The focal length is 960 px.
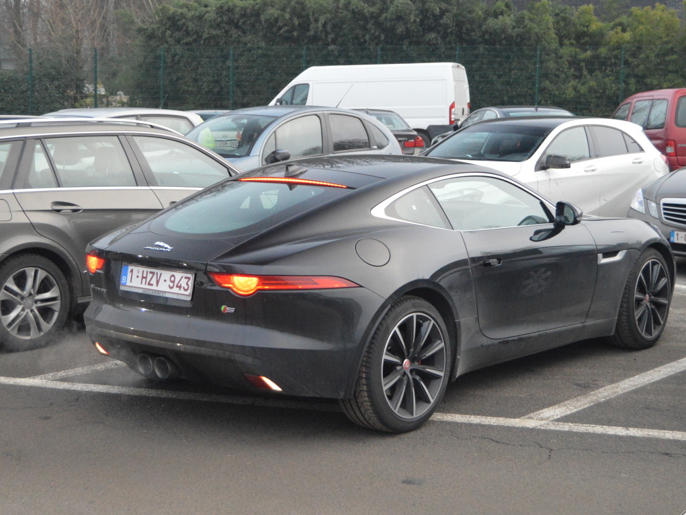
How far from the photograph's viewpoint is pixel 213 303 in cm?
466

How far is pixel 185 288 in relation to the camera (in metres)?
4.76

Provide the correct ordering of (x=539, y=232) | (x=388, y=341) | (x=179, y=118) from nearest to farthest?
(x=388, y=341) → (x=539, y=232) → (x=179, y=118)

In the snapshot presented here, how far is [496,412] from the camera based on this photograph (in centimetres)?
536

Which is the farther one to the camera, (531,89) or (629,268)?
(531,89)

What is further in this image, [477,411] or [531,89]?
[531,89]

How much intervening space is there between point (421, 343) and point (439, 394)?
0.32 metres

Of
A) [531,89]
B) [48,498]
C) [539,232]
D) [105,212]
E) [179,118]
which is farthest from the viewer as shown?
[531,89]

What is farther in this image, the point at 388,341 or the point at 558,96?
the point at 558,96

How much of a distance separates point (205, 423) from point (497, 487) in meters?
1.69

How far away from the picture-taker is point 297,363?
4587mm

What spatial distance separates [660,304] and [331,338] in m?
3.30

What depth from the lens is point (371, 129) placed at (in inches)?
474

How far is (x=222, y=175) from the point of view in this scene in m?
8.01

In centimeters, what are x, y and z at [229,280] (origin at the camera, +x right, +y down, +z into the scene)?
(-55, 11, 462)

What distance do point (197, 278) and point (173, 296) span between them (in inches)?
7.5

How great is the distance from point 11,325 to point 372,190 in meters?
2.94

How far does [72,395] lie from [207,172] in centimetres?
278

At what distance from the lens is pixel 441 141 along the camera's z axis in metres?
12.1

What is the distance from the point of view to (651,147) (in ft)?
41.0

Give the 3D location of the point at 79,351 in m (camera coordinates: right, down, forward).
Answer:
(-1.85, 0.66, 6.72)

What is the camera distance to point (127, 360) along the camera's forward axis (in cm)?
510

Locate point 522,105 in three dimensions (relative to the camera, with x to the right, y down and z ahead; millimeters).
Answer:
(5027, -4263, 26816)
